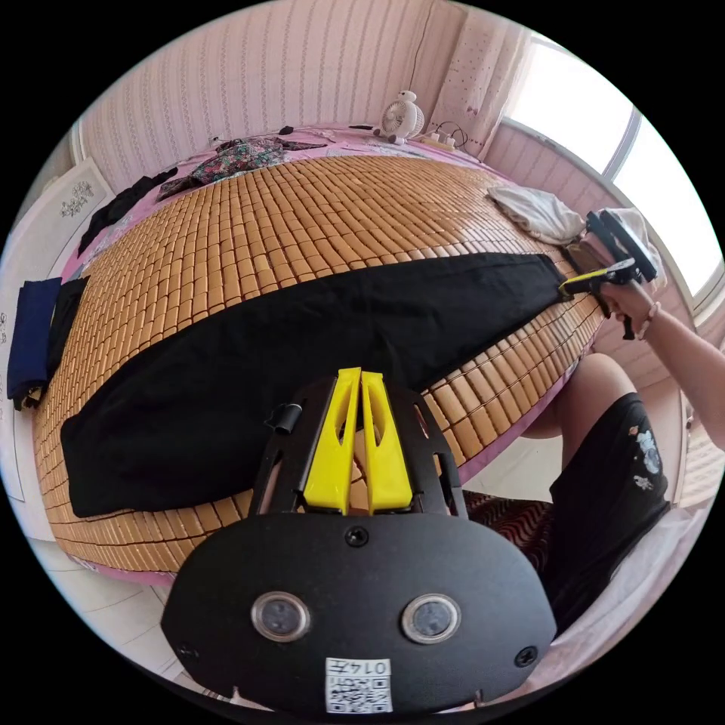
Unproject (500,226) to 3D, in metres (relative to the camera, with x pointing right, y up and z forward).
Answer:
(0.327, 0.346, 0.383)

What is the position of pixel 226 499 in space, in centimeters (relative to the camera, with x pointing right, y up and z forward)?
(-12.7, -11.8, 14.7)

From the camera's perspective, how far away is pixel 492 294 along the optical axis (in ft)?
0.888

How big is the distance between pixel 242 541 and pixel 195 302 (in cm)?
29.2

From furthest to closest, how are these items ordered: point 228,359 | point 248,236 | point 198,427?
point 248,236 → point 228,359 → point 198,427

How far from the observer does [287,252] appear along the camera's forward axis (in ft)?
0.878

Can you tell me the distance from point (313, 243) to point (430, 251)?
0.596 feet

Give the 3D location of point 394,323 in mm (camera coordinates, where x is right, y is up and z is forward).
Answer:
(32, 50, 227)

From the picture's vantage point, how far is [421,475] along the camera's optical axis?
0.220 ft

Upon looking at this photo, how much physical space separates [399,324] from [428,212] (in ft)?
1.032

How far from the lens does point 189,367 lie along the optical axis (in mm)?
178

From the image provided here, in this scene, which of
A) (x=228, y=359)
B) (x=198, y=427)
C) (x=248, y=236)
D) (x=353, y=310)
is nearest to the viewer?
(x=198, y=427)

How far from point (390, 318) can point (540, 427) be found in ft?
1.424

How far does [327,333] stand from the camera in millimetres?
213

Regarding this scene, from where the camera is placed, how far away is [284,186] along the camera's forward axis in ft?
1.163

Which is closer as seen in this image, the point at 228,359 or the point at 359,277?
the point at 228,359

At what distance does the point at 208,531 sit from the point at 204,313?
0.788 feet

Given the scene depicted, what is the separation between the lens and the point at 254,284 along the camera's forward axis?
0.237 m

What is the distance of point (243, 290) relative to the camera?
9.08 inches

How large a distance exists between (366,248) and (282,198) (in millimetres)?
249

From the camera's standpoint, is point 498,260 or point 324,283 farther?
point 498,260

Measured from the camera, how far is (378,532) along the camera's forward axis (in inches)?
1.83

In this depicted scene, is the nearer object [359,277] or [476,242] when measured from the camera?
[359,277]
